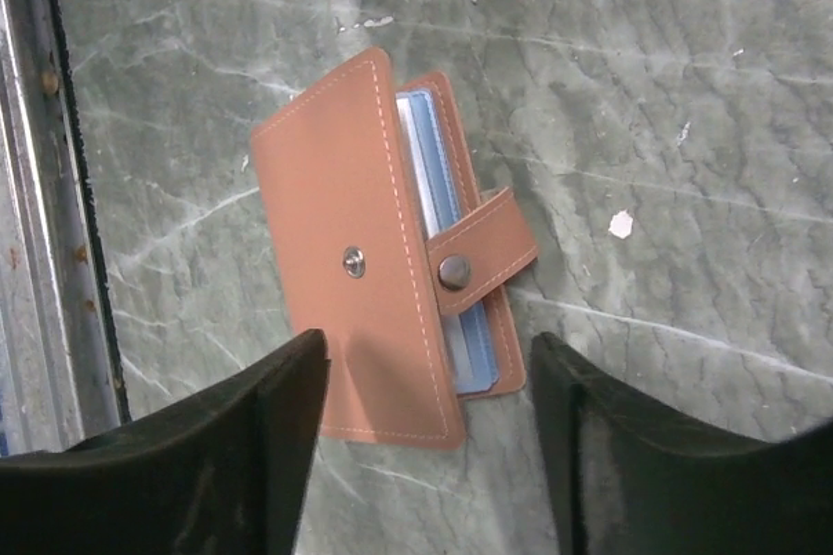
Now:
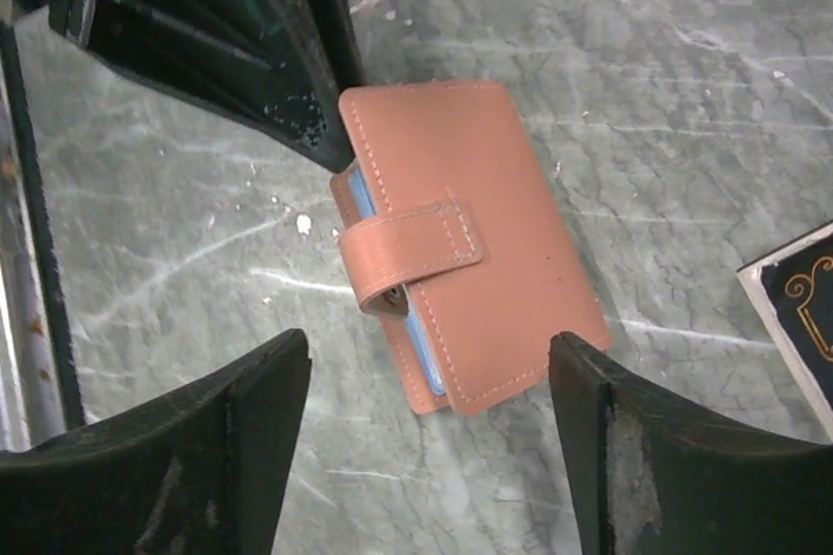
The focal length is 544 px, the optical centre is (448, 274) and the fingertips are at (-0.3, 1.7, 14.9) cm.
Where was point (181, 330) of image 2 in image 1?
[211, 284]
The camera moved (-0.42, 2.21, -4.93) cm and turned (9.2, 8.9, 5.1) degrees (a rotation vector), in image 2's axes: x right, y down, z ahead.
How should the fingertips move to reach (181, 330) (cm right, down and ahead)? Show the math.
Same point in image 1: (211, 284)
Lens distortion: small
With the camera's turn undone = (211, 284) rotated by (-9.2, -8.9, -5.1) degrees = (102, 405)
Shift in x = 102 − 181 = -79 px
Pixels from centre = 102 − 448 = -346 px
Depth = (focal length × move right − pixels from centre × move ahead) ÷ shift = (544 × (-0.42) − (-346) × (-4.93)) ÷ (-79) = (-228.48 − 1705.78) ÷ (-79) = -1934.26 ÷ (-79) = 24.5 cm
Right of the camera = (x − centre x) × depth ÷ focal length = (181 − 448) × 24.5 ÷ 544 = -12.0 cm
Down from the camera = (y − centre y) × depth ÷ focal length = (330 − 274) × 24.5 ÷ 544 = 2.5 cm
From the fingertips = (right, down, depth) − fingertips = (-12.0, 2.5, 24.5) − (-0.3, 1.7, 14.9) = (-11.7, 0.8, 9.6) cm
If I closed now, would that point be between the fingertips? no
